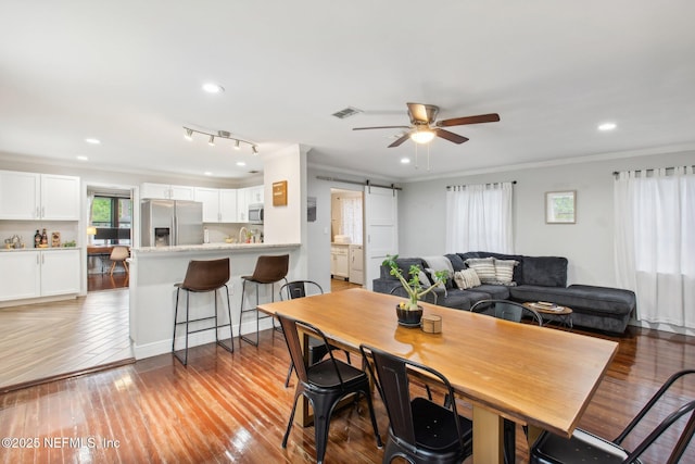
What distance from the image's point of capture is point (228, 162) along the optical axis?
219 inches

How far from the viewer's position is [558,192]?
17.3 feet

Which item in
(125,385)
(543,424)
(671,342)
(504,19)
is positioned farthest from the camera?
(671,342)

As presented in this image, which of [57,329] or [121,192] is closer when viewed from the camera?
[57,329]

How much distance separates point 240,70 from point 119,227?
8.82 m

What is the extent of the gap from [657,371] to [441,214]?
420 cm

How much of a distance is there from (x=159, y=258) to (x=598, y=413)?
411 centimetres

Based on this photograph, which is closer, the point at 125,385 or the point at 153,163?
the point at 125,385

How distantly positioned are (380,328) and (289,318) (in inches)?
20.9

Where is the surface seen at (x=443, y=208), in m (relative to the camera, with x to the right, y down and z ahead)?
(2.00, -0.50, 6.78)

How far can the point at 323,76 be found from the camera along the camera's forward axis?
2416 mm

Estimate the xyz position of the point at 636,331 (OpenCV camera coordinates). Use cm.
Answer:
(386, 133, 435)

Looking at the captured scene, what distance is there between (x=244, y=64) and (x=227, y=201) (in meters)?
5.38

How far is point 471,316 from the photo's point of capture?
2.13 metres

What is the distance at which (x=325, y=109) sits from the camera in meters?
3.07

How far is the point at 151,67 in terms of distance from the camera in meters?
2.28

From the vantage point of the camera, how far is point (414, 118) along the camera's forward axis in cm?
272

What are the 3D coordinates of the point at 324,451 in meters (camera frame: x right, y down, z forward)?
(-0.13, 1.22, 1.81)

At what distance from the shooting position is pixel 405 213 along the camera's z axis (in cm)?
753

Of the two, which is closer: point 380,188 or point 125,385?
point 125,385

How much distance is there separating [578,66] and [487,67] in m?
0.63

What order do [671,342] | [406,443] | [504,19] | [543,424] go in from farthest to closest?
[671,342] > [504,19] > [406,443] > [543,424]

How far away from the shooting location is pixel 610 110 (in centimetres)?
309
